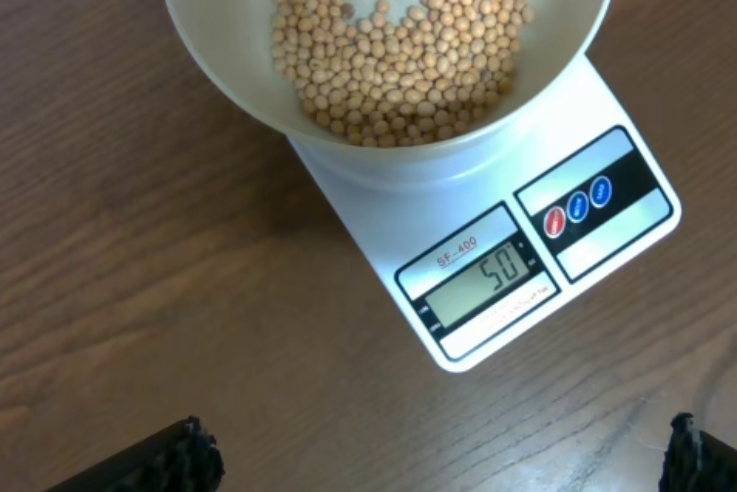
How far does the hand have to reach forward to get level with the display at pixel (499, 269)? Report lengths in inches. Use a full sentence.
Looking down the gripper's axis, the fingertips are behind the display at pixel (499, 269) by 6.3 inches.

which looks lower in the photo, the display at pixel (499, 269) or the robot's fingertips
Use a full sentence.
In the photo, the robot's fingertips appear lower than the display at pixel (499, 269).

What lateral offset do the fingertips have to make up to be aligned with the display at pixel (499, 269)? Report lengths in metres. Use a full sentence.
Lining my fingers up with the display at pixel (499, 269) takes a sideways move of 0.029 metres to the right.

